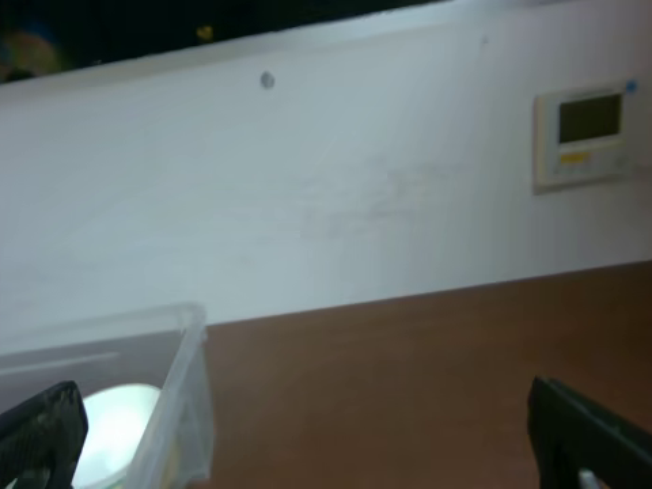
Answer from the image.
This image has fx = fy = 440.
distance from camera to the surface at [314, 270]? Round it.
25 inches
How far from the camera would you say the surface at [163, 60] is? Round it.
22 inches
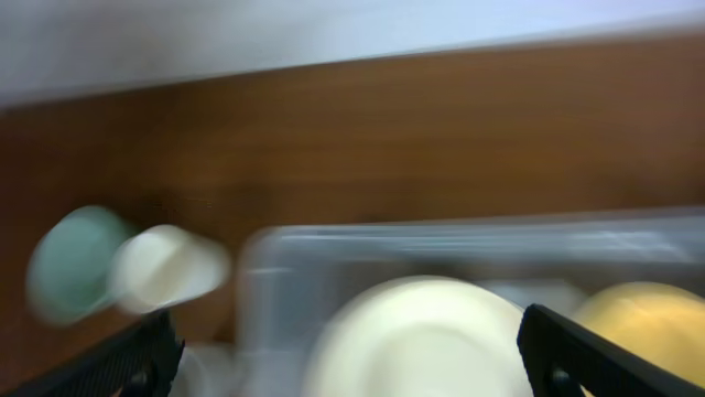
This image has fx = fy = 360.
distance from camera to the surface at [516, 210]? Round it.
14 inches
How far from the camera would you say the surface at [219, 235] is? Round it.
17 inches
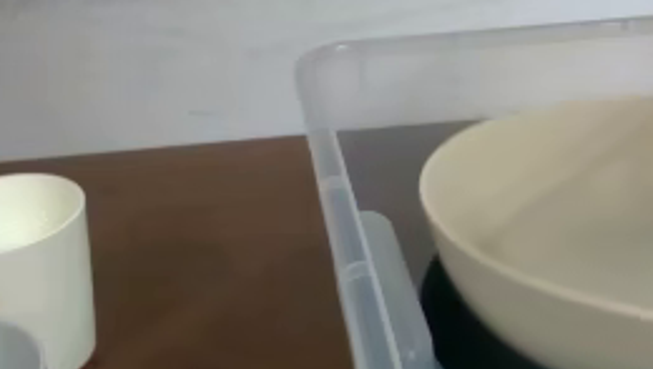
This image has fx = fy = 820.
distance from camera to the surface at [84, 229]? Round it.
14 inches
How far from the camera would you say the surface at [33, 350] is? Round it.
10 inches
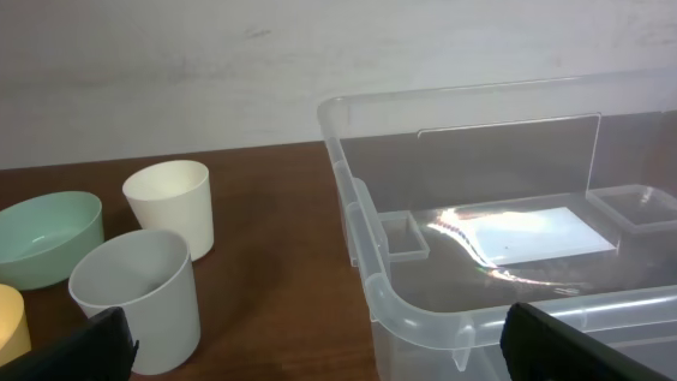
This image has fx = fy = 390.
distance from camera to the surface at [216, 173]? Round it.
21 inches
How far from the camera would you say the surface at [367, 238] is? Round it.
7 inches
